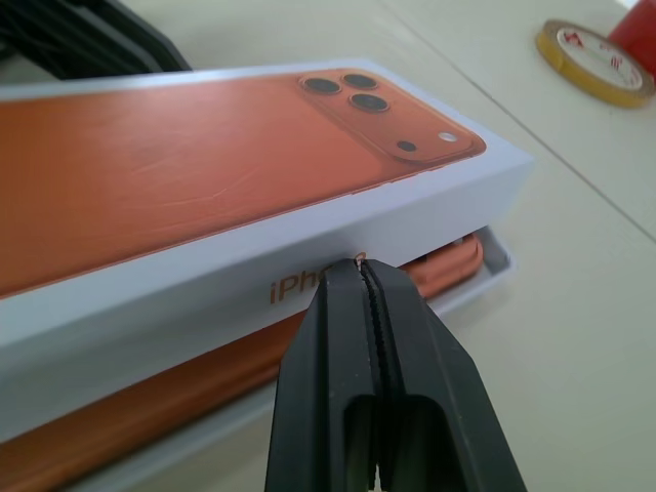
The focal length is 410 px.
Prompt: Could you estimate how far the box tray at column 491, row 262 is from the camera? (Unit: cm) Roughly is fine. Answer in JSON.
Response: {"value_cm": 16}

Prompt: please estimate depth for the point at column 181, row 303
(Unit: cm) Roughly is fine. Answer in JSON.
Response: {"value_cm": 8}

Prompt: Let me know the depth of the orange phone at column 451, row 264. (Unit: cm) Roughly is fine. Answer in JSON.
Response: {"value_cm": 14}

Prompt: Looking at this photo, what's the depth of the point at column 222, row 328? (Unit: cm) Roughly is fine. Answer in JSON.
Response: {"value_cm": 9}

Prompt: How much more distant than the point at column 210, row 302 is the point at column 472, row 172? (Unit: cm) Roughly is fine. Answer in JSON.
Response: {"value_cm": 3}

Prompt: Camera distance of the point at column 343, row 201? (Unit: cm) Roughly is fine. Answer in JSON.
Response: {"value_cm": 10}

